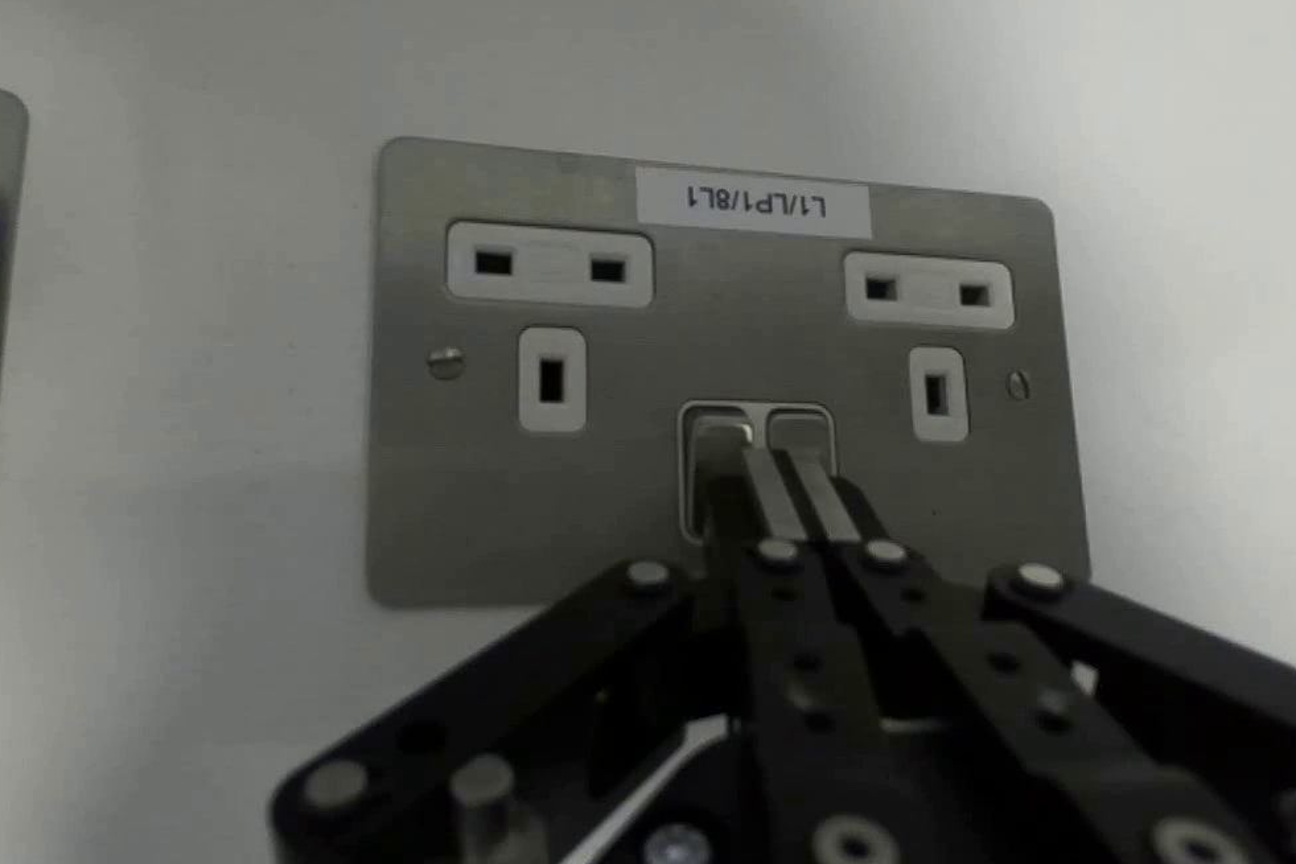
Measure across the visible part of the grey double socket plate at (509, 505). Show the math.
Real span: about 14.5 cm
Edge pixels: (370, 372), (1069, 372)
Span in the image = 1069 - 370 = 699 px
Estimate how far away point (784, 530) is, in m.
0.135
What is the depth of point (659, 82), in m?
0.185
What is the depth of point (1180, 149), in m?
0.214
